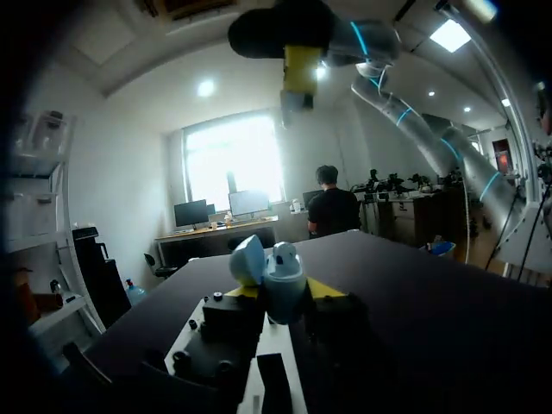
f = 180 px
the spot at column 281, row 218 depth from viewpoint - 254.4 centimetres
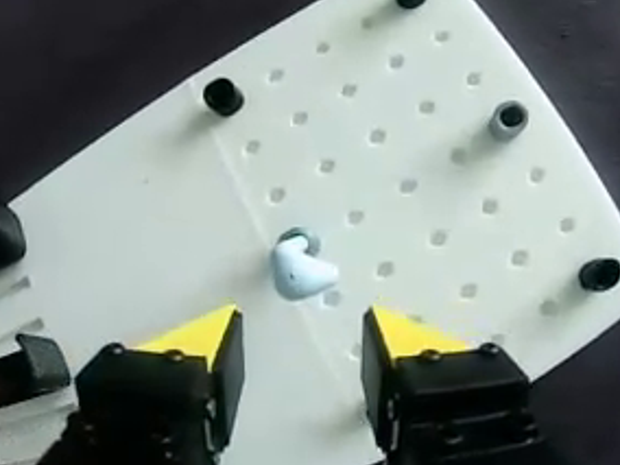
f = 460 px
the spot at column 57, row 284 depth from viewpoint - 17.6 centimetres
